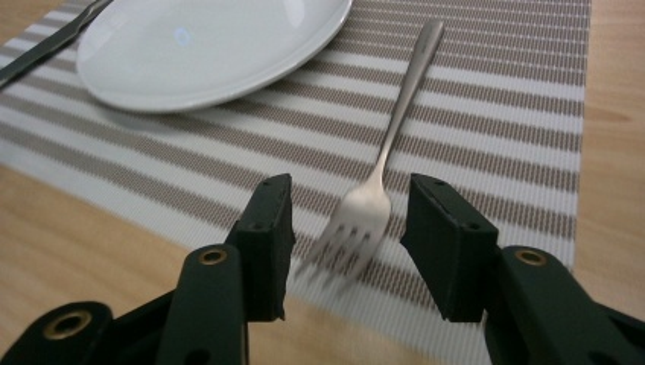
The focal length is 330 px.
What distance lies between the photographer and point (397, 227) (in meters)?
0.14

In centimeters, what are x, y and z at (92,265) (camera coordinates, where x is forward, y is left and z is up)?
(15.7, 11.0, -4.0)

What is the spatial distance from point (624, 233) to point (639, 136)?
5.3 centimetres

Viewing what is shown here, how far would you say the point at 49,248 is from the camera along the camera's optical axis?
16.6cm

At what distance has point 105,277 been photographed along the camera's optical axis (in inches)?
5.98

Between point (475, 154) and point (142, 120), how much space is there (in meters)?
0.20

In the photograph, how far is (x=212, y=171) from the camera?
0.578 feet

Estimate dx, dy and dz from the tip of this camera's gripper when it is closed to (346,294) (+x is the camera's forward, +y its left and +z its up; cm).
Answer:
(1.8, -0.1, -3.8)

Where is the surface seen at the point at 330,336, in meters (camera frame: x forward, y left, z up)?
(0.123, -0.003, -0.058)

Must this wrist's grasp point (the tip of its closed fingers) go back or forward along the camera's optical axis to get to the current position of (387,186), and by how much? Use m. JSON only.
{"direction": "forward", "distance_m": 0.042}

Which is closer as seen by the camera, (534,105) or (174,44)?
(534,105)

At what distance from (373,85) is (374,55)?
28mm

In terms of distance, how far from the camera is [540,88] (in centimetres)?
17.2

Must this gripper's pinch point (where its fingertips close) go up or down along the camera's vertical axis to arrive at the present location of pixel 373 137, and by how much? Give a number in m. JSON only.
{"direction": "up", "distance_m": 0.030}

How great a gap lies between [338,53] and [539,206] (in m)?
0.14

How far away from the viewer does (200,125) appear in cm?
19.7

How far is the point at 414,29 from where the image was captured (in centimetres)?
21.5

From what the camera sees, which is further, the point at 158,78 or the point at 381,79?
the point at 158,78

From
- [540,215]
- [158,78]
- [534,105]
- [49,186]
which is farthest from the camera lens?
[158,78]

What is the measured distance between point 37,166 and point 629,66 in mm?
339

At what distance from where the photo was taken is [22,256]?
16.6 centimetres

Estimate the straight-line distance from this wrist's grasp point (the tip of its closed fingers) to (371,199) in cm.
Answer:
4.1

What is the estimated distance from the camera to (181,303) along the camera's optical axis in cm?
5.6

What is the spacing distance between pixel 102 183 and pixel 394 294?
16.6 cm

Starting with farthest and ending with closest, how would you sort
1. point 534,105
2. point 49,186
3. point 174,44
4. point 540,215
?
1. point 174,44
2. point 49,186
3. point 534,105
4. point 540,215

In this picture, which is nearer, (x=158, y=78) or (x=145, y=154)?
(x=145, y=154)

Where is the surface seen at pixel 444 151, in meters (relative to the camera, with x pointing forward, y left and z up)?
(0.160, -0.059, 0.015)
